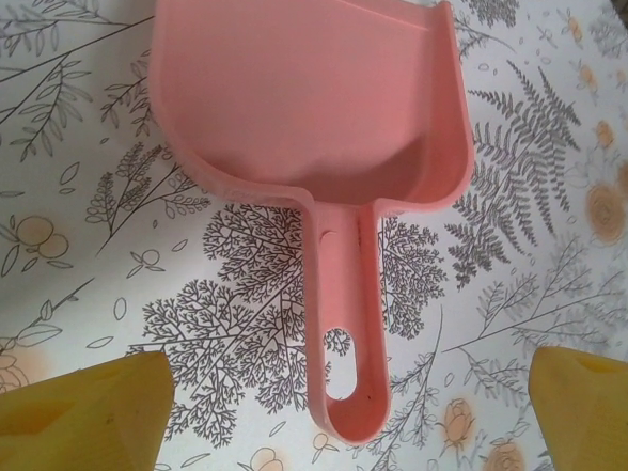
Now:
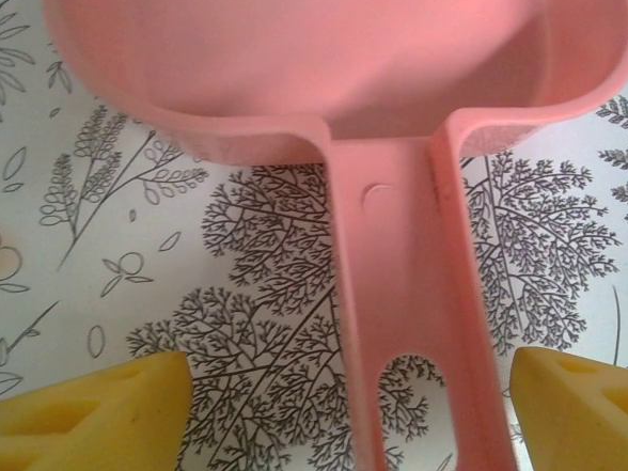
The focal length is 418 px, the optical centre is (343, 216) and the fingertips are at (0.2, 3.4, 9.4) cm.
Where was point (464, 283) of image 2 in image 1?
[372, 295]
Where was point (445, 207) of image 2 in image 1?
[365, 251]
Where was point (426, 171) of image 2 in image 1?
[356, 227]
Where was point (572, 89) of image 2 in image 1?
[437, 190]
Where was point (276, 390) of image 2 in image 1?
[240, 351]
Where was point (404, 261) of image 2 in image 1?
[340, 278]
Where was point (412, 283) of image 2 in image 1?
[344, 290]
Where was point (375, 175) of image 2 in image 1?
[329, 226]
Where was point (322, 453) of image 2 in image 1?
[264, 392]
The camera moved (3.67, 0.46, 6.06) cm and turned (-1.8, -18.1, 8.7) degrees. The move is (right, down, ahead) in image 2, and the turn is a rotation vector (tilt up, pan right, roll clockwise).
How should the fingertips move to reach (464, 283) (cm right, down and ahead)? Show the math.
Match in image 1: (372, 295)
Lens distortion: small
With the camera's turn undone = (372, 295) rotated by (1.8, 18.1, -8.7) degrees = (523, 271)
Shift in x = 523 - 464 = 59 px
Pixels from centre = 523 - 343 = 180 px
Depth = (focal length * move right - pixels from centre * move ahead) / shift = (418 * 3.67 - 180 * 6.06) / 59 = (1534.06 - 1090.8) / 59 = 443.26 / 59 = 7.5 cm
Right of the camera = (x - centre x) * depth / focal length = (464 - 343) * 7.5 / 418 = 2.2 cm
Down from the camera = (y - centre y) * depth / focal length = (283 - 216) * 7.5 / 418 = 1.2 cm
Offset = (right, down, depth) - fingertips = (2.2, 1.2, 7.5) - (0.2, 3.4, 9.4) = (2.0, -2.2, -1.9) cm
Between the fingers? no
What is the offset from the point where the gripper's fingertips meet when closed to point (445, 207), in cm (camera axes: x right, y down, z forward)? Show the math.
Match in image 1: (365, 251)
Lens distortion: small
With the camera's turn undone = (365, 251) rotated by (1.8, 18.1, -8.7) degrees = (508, 225)
Shift in x = 508 - 445 = 63 px
Pixels from centre = 508 - 343 = 165 px
Depth = (focal length * move right - pixels from centre * move ahead) / shift = (418 * 3.67 - 165 * 6.06) / 63 = (1534.06 - 999.9) / 63 = 534.16 / 63 = 8.5 cm
Right of the camera = (x - centre x) * depth / focal length = (445 - 343) * 8.5 / 418 = 2.1 cm
Down from the camera = (y - centre y) * depth / focal length = (207 - 216) * 8.5 / 418 = -0.2 cm
Offset = (right, down, depth) - fingertips = (2.1, -0.2, 8.5) - (0.2, 3.4, 9.4) = (1.9, -3.6, -0.9) cm
Between the fingers? no
